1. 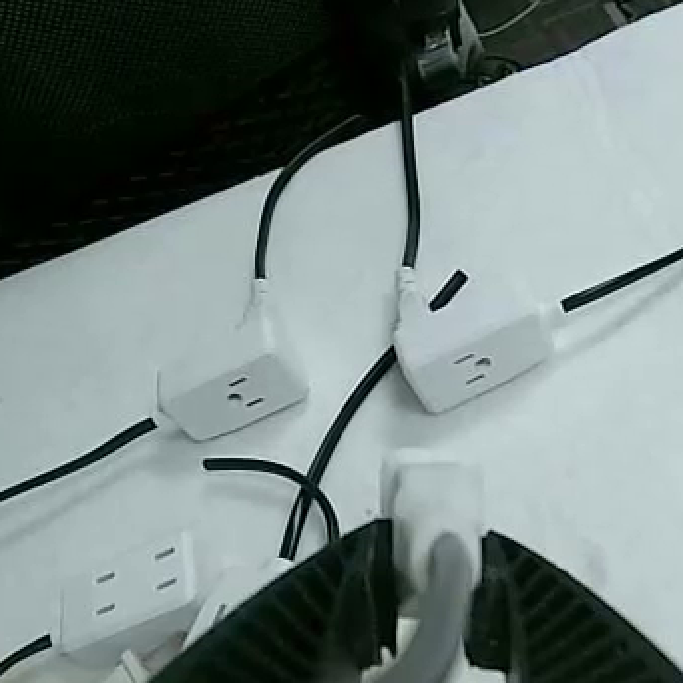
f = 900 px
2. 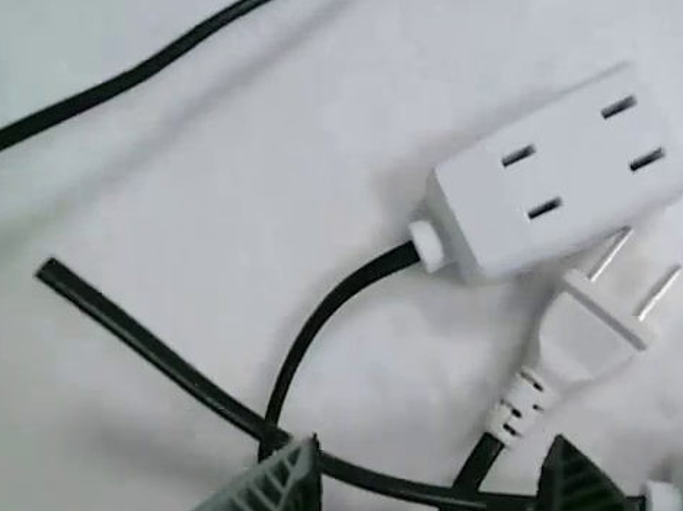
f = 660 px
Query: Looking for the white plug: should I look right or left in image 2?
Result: right
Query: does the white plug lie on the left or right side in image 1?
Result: left
